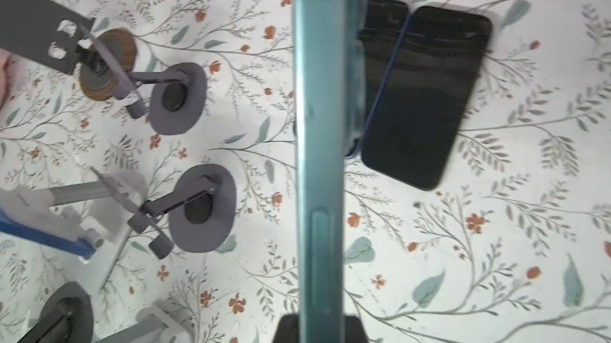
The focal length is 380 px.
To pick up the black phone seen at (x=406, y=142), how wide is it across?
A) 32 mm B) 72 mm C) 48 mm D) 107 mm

B)

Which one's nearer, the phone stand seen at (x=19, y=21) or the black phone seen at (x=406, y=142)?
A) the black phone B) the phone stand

A)

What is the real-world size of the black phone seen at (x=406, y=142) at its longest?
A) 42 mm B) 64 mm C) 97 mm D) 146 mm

D)

